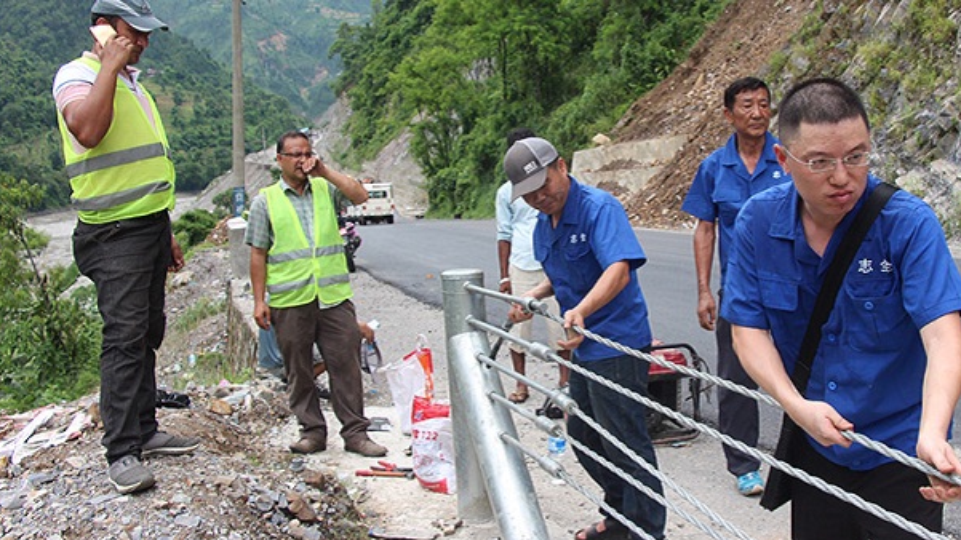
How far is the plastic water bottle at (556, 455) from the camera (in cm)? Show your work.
Edges: (555, 436), (559, 485)
Real span ~ 26.1 cm
Span in pixels = sqrt((559 - 555)**2 + (485 - 436)**2) = 49 px
Focal length ~ 970 px
Depth = focal length * real span / span in pixels = 970 * 26.1 / 49 = 516.7 cm
